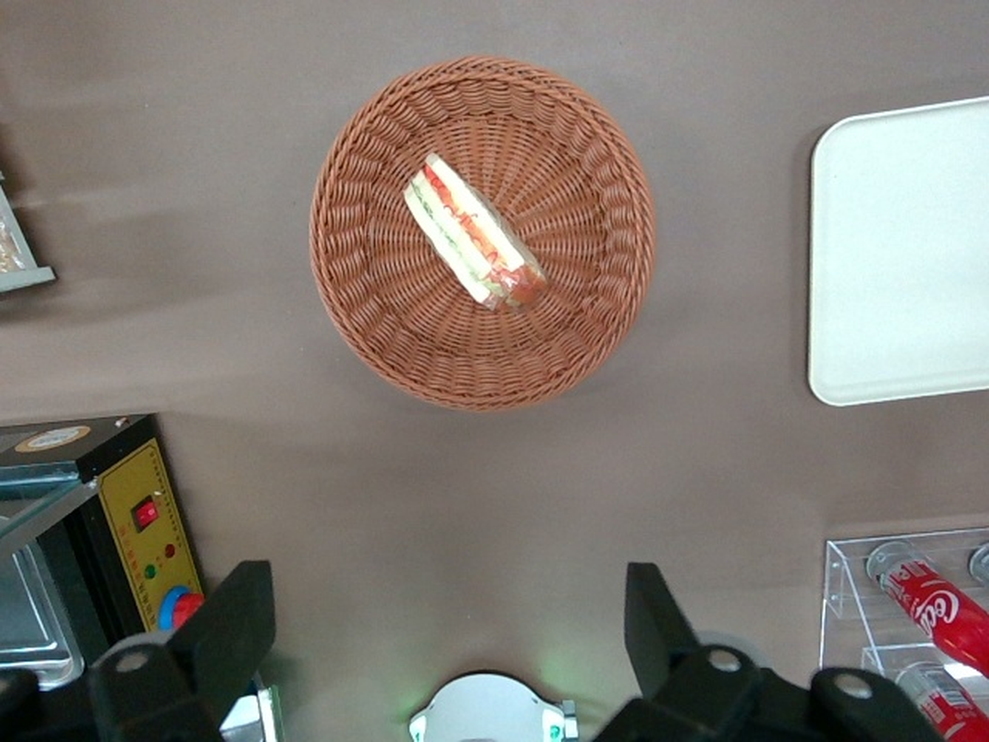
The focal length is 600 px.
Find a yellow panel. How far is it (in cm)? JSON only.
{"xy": [121, 532], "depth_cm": 56.1}
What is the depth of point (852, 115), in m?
0.516
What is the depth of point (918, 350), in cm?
57.7
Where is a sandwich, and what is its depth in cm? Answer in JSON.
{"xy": [472, 232], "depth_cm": 46.0}
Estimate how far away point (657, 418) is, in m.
0.608
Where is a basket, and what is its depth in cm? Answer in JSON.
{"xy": [365, 309], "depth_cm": 55.2}
